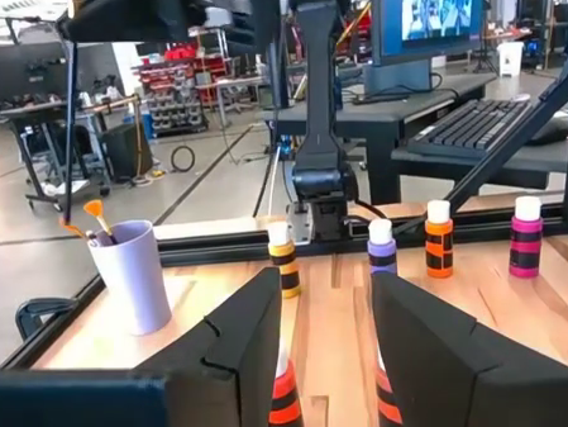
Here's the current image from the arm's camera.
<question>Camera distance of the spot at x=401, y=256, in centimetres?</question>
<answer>About 60 centimetres.</answer>
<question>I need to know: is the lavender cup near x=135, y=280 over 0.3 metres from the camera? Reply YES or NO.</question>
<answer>YES.</answer>
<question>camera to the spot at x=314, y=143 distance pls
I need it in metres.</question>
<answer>About 0.59 metres.</answer>
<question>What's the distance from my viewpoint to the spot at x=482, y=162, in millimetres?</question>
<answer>About 569 millimetres.</answer>
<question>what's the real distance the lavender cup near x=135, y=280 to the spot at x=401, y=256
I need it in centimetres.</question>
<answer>About 37 centimetres.</answer>
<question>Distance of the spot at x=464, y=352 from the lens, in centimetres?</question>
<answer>About 6 centimetres.</answer>
